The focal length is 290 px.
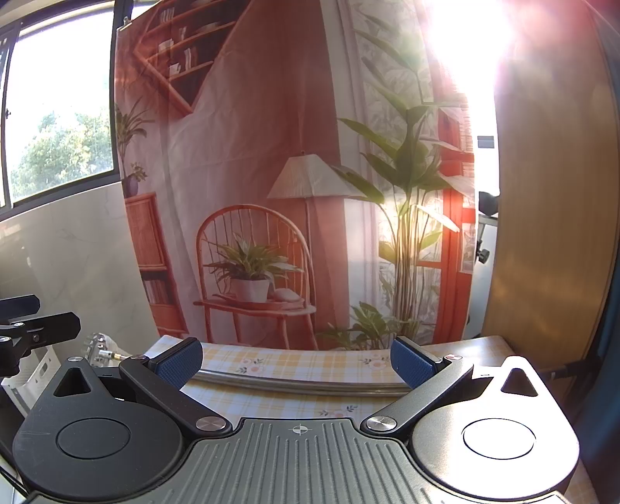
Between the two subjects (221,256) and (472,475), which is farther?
(221,256)

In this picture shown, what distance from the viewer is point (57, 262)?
1061 mm

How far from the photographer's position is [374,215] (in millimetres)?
779

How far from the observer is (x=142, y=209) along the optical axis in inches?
38.41

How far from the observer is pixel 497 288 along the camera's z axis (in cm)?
59.5

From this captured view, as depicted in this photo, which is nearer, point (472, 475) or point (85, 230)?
point (472, 475)

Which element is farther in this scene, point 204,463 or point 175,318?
point 175,318

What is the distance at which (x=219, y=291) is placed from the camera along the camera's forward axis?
1017 millimetres

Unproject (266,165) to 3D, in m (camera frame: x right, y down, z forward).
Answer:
(-0.091, -0.310, 0.804)

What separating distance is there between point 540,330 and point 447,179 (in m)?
0.461

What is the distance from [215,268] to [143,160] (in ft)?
1.613

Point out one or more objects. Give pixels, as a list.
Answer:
- window (58, 124)

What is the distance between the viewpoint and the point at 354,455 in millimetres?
48

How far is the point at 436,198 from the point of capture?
71.0 centimetres

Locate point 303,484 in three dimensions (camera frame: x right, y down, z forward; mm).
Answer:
(1, 37, 41)

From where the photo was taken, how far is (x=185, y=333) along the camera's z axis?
113.0cm

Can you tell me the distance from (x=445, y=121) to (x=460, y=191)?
7.66 inches

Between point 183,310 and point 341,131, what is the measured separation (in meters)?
0.870
